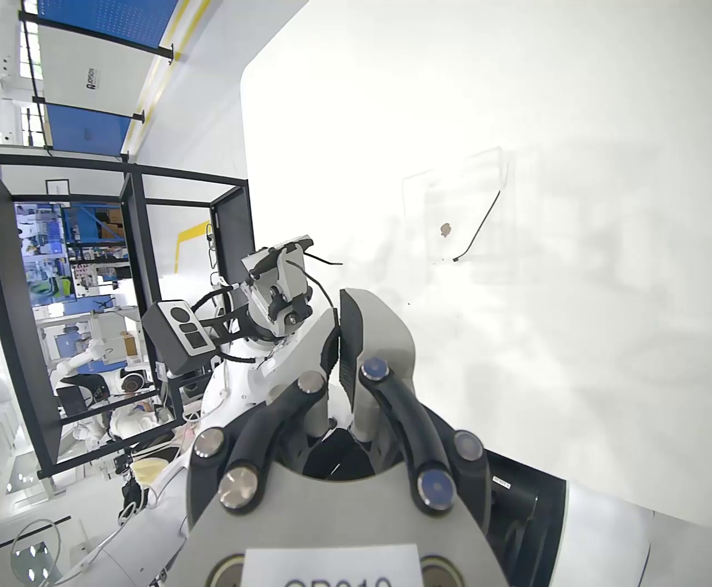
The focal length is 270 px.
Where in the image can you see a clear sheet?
(445, 185)

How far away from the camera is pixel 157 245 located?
3.24 m

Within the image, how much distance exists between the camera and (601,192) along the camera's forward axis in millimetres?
200

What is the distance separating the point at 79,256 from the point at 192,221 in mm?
1522

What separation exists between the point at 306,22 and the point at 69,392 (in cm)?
237.9

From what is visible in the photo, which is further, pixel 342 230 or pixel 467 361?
pixel 342 230

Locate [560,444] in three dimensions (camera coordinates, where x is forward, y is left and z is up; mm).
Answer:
(240, -202, -156)

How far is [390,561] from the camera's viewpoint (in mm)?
45

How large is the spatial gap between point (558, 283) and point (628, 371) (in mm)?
88

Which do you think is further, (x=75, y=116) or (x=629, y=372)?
(x=75, y=116)

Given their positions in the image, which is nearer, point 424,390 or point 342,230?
point 424,390

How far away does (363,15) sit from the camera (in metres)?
0.33

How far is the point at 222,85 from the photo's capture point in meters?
1.61

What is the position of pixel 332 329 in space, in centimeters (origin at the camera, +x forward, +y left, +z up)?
(10.9, 0.7, -1.9)

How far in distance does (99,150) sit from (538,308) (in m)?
4.56

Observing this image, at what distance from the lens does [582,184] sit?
208 millimetres

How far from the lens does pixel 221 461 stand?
63 mm

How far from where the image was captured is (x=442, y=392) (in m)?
0.32
